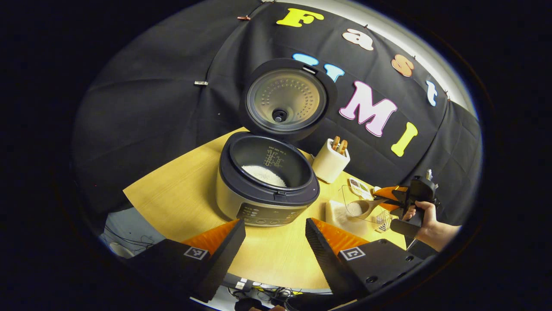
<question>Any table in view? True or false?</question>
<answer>true</answer>
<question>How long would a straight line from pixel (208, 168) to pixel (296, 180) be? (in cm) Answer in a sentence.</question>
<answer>The Euclidean distance from pixel (208, 168) to pixel (296, 180) measures 27.4 cm.</answer>
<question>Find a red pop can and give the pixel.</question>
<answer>I don't see any red pop can in this image.</answer>
